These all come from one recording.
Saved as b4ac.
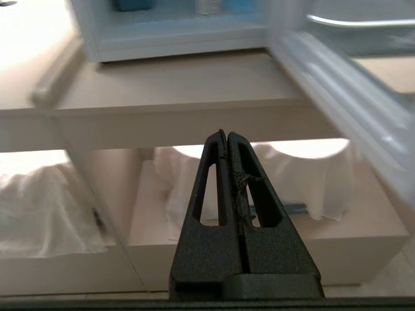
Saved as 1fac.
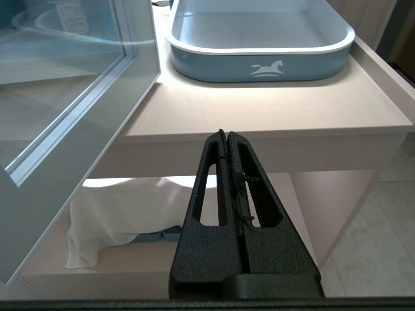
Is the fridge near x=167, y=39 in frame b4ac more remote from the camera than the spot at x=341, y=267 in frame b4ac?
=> no
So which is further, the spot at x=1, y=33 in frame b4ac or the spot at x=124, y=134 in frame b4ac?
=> spot at x=1, y=33 in frame b4ac
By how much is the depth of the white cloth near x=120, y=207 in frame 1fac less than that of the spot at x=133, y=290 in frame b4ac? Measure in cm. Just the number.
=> 36.0
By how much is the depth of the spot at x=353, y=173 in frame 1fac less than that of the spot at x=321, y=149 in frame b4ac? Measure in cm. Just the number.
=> 13.5
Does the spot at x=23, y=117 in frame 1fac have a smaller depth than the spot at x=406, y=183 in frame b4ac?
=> no
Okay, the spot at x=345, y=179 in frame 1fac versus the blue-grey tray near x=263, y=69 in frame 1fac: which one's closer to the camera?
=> blue-grey tray near x=263, y=69 in frame 1fac
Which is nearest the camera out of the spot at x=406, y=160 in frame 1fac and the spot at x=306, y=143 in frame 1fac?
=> spot at x=306, y=143 in frame 1fac
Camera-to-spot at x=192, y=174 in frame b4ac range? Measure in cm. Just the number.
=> 73.5
